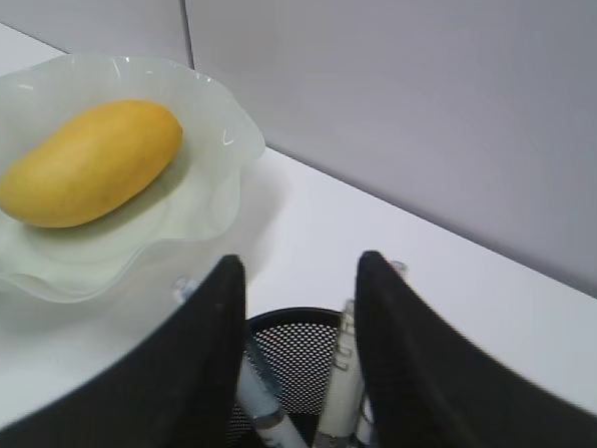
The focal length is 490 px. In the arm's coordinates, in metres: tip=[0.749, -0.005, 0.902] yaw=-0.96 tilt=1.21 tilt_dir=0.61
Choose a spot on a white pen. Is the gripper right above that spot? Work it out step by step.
White pen: pixel (338, 420)
Where the gripper would land: below the picture
Error right in the picture ≈ 0.011 m
Error up in the picture ≈ -0.012 m, after correcting for the viewing angle (in raw pixels, the point is above the landing spot)
Picture right, in the arm's axes = (cos(yaw), sin(yaw)) = (cos(-0.96), sin(-0.96)) = (0.574, -0.819)
Picture up, in the arm's axes = (-sin(yaw), cos(yaw)) = (0.819, 0.574)
Move = error right × picture right + error up × picture up = 0.011 × (0.574, -0.819) + (-0.012) × (0.819, 0.574) = (-0.004, -0.016) m
Goal = tip + move = (0.749, -0.005) + (-0.004, -0.016) = (0.745, -0.021) m
Distance to move = √((-0.004)² + (-0.016)²) = 0.016 m
Lined up (within 0.02 m)? 0.016 < 0.02, so yes
